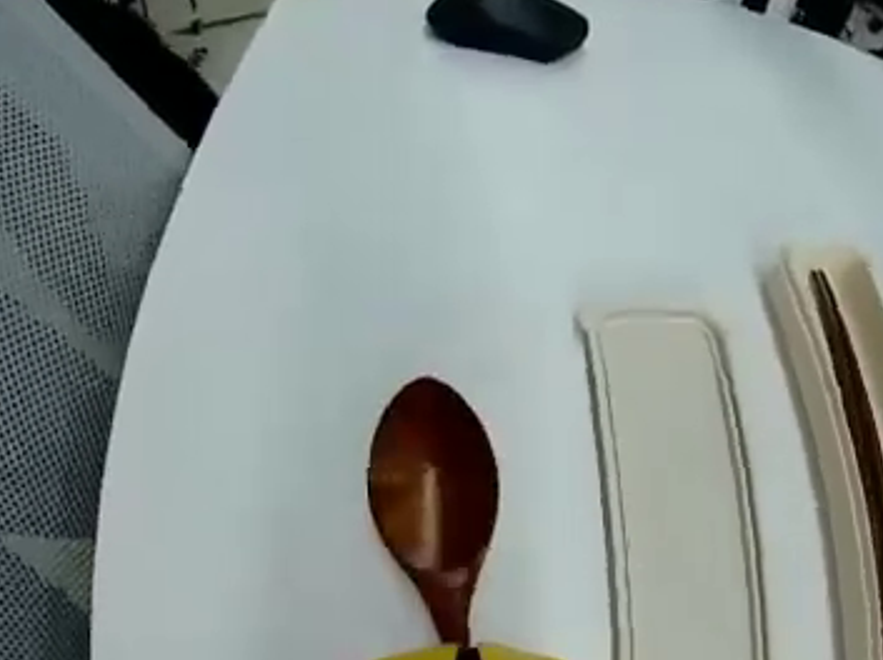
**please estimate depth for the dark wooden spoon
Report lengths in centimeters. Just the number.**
16.1

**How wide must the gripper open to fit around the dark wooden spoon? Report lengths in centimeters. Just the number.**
3.9

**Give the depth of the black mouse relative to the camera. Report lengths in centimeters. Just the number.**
24.7

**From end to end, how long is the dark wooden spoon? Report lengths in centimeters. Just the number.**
7.6

